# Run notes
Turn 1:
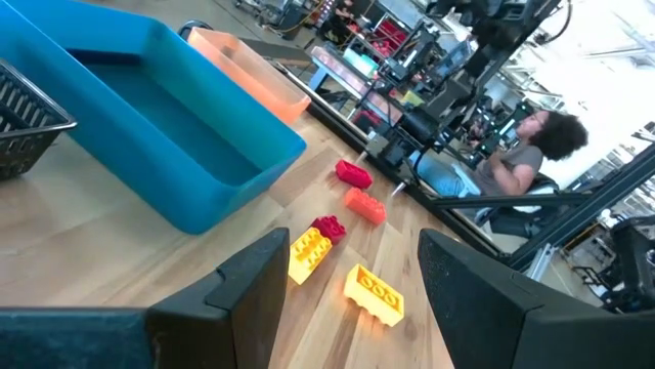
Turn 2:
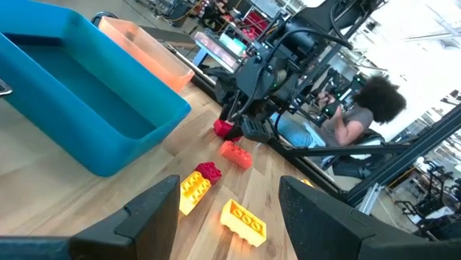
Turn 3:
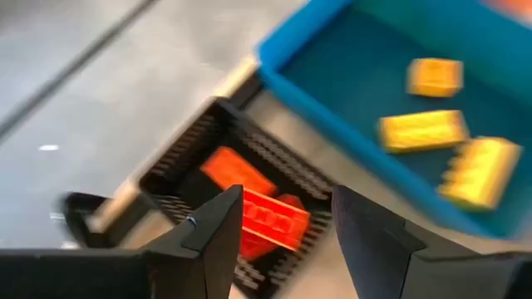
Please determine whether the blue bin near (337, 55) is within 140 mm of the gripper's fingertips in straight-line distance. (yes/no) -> no
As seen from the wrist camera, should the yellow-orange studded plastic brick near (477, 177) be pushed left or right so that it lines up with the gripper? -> left
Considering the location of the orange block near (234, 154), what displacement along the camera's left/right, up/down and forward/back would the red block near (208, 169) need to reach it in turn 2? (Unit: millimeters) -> right: 51, up: 20, forward: 112
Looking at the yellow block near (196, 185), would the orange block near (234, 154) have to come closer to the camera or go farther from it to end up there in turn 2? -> closer
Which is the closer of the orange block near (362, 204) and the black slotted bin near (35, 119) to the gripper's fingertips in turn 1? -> black slotted bin
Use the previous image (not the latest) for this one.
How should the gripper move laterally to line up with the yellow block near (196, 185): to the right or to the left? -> left
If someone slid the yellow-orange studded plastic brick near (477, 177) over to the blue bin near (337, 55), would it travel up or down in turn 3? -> up
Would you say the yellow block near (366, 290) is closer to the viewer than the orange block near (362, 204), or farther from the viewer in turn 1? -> closer
